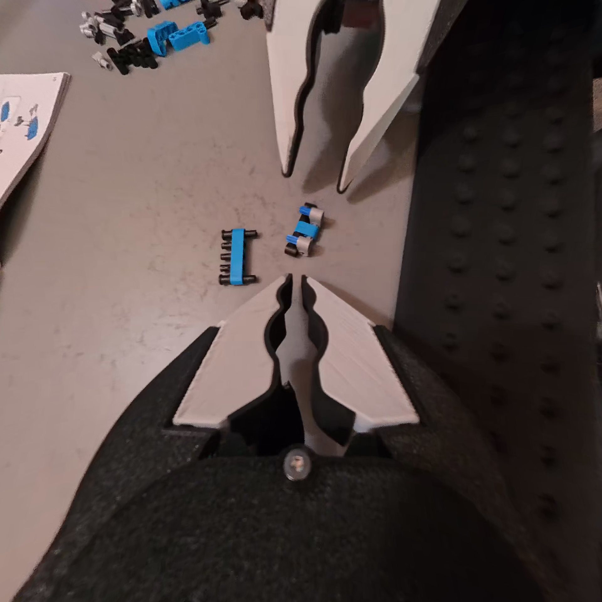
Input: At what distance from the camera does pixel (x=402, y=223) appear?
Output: 170 mm
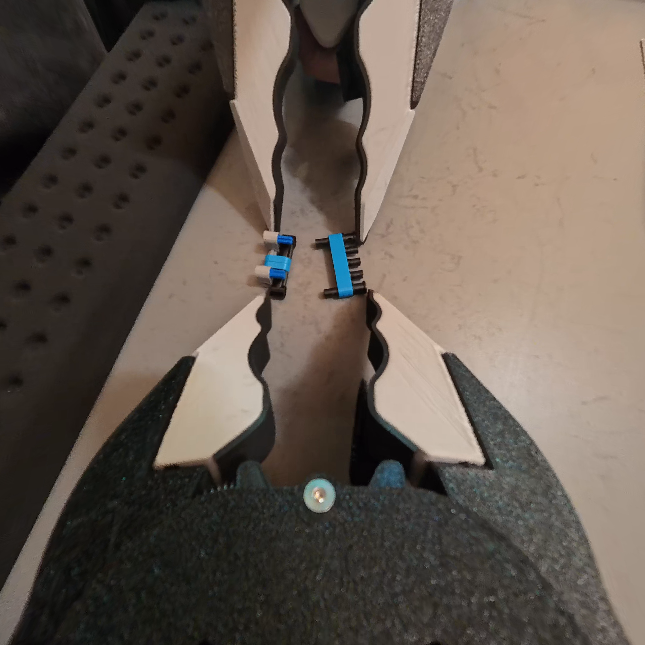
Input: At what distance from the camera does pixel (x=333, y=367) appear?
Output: 145 mm
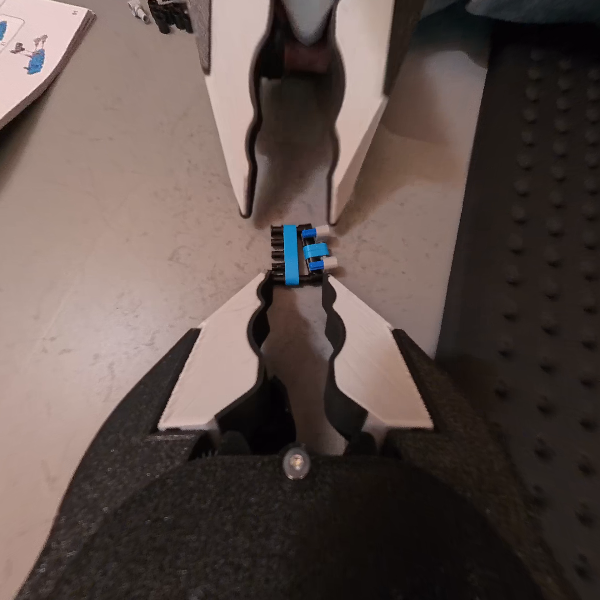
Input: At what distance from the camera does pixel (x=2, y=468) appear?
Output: 119 mm
